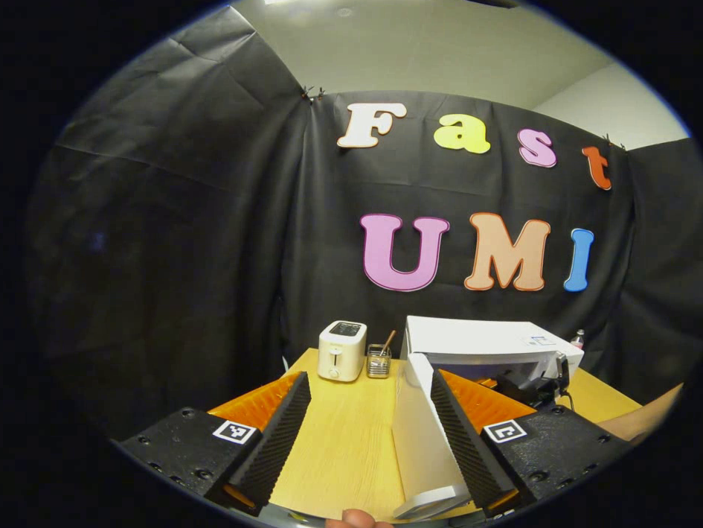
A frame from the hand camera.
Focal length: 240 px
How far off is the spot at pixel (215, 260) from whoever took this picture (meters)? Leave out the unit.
0.565
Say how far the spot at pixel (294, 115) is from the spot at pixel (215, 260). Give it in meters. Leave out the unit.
0.755
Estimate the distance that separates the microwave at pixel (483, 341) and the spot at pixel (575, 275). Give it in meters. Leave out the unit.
0.683
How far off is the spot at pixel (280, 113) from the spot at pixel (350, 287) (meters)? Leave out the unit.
0.822
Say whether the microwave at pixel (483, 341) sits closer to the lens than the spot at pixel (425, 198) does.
Yep
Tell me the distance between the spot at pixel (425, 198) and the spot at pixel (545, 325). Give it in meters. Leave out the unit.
0.761
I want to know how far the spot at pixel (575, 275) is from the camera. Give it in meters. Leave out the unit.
0.647
